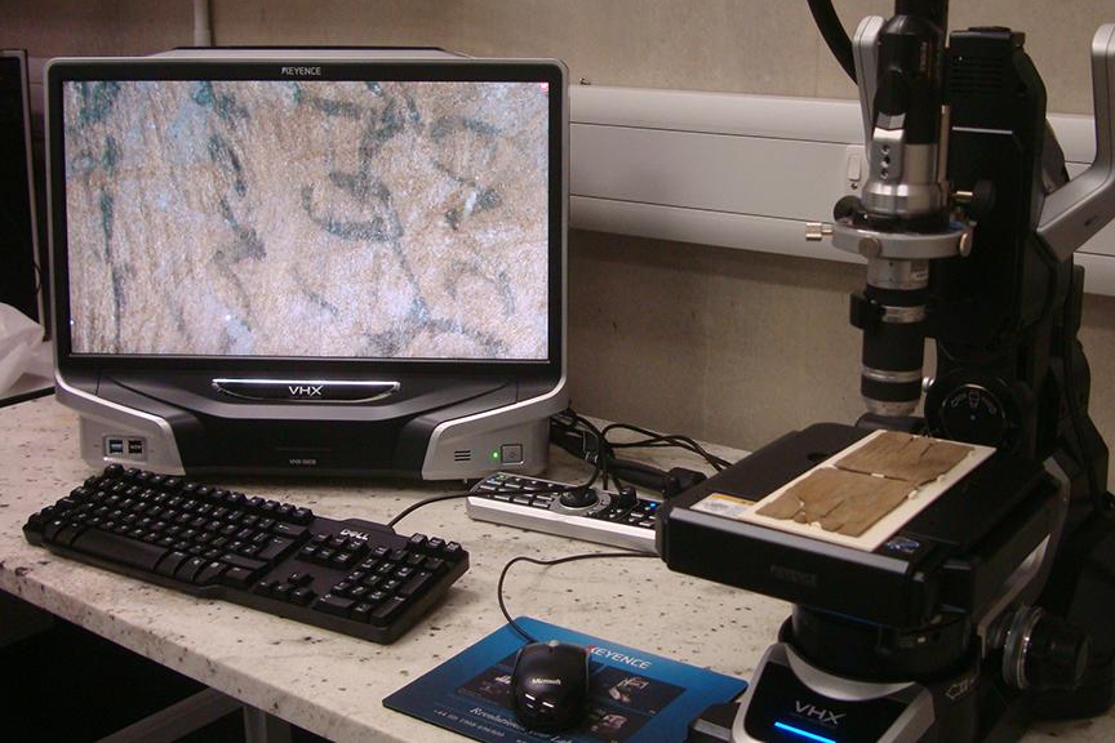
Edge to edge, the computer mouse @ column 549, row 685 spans 6 centimeters.
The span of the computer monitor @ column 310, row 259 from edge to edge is 54 centimeters.
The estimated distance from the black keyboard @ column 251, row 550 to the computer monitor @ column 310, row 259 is 37 centimeters.
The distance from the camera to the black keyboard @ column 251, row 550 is 182 centimeters.
